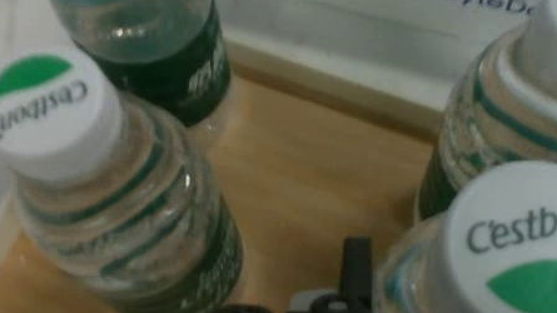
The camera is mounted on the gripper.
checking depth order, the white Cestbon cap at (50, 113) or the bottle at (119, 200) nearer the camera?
the white Cestbon cap

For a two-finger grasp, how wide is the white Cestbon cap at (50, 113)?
3.0 cm

